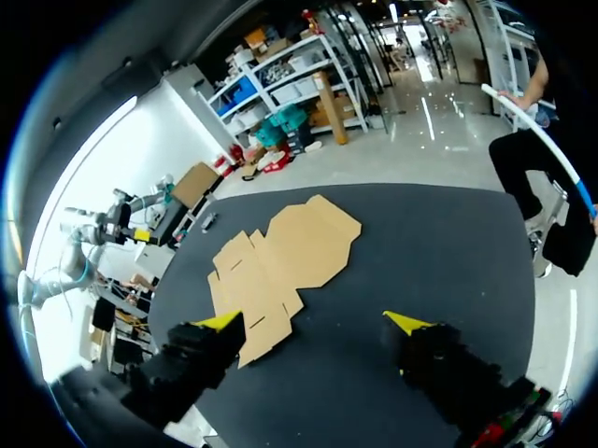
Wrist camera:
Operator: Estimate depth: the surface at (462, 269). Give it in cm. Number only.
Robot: 24.8
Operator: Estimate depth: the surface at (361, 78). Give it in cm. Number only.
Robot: 185.2
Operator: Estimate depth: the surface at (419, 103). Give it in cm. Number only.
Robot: 216.9
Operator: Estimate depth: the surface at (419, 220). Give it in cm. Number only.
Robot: 33.8
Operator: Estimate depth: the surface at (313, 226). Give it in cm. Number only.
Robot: 45.5
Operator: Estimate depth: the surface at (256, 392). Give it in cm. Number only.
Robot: 27.1
